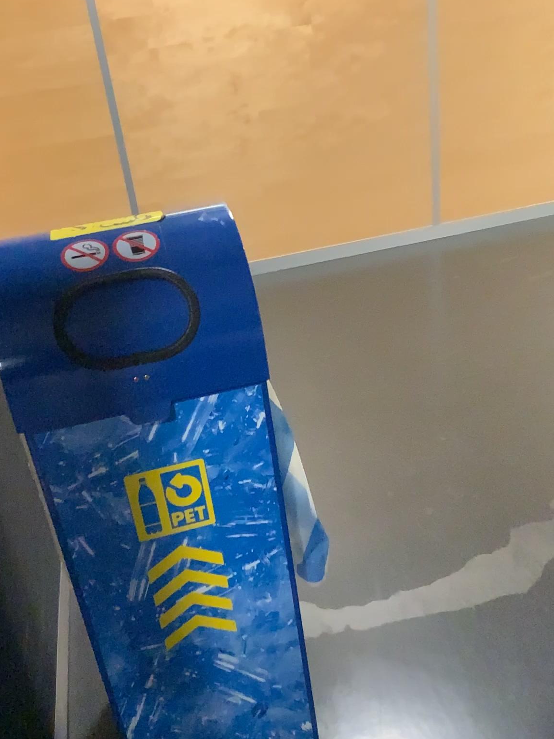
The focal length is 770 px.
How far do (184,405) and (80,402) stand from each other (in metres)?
0.16

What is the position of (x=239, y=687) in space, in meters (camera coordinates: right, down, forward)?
(-0.07, 0.59, 1.42)

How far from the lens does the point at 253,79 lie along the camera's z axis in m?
3.84

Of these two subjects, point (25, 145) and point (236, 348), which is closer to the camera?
point (236, 348)

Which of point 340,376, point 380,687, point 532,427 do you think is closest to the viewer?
point 380,687

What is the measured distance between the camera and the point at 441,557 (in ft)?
6.61

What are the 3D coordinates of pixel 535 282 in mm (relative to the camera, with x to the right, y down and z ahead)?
(1202, -402, 3616)

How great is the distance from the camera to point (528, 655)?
1687 millimetres

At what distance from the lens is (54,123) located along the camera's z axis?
3.70 meters

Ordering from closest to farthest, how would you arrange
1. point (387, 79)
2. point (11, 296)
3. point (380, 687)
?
point (11, 296) → point (380, 687) → point (387, 79)

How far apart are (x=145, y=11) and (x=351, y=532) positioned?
8.84 feet

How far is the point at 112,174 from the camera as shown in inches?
152

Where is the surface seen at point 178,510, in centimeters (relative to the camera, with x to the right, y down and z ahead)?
(-16, 23, 122)

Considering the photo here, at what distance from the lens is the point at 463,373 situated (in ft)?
9.56

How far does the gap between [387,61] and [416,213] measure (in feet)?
2.66

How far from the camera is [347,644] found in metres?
1.78

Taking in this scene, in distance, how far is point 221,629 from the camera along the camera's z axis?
1.35 metres

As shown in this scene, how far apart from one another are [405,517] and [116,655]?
1.06 metres

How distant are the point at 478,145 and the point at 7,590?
3.66 m

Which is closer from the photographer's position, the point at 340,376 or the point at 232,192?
the point at 340,376

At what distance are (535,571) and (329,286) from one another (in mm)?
2253

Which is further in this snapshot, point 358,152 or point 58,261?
point 358,152

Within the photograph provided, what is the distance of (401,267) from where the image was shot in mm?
4045
